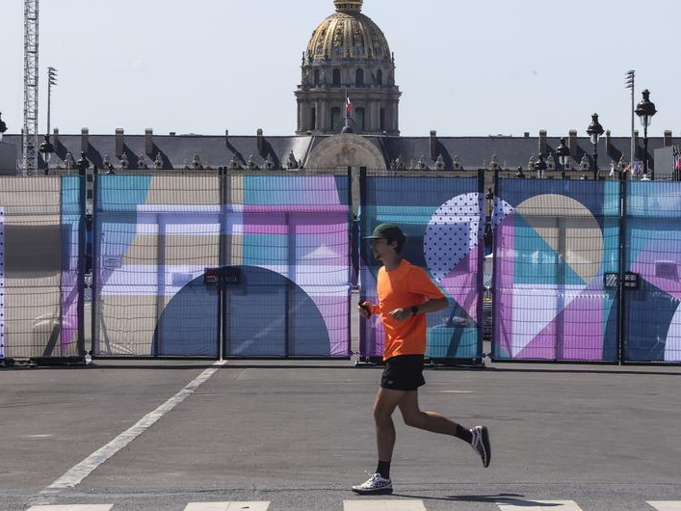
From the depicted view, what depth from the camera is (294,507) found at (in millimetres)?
10250

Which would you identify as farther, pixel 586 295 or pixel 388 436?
pixel 586 295

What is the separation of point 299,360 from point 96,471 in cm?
1229

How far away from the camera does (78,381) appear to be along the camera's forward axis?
69.3 feet

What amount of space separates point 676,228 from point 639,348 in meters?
1.74

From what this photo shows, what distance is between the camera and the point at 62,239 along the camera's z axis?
2381 centimetres

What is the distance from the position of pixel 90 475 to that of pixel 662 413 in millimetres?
7145

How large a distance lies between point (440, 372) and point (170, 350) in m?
3.88

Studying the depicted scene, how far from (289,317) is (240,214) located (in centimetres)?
161

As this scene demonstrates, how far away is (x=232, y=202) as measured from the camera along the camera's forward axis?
2390 centimetres

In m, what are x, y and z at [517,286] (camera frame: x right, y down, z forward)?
(2.47, 0.44, 23.62)

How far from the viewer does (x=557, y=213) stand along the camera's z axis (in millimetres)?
23649

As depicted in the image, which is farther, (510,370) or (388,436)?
(510,370)

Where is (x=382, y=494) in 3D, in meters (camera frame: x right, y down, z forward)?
(0.27, 1.52, 10.82)

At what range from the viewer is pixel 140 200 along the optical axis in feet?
78.7

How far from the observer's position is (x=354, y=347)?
2651 centimetres

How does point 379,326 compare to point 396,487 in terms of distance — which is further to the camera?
point 379,326

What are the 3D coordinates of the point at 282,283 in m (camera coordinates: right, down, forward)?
(-0.81, 0.40, 23.84)

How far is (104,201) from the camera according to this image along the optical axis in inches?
943

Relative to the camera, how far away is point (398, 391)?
11.3 m

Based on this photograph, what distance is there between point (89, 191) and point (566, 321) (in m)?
7.15
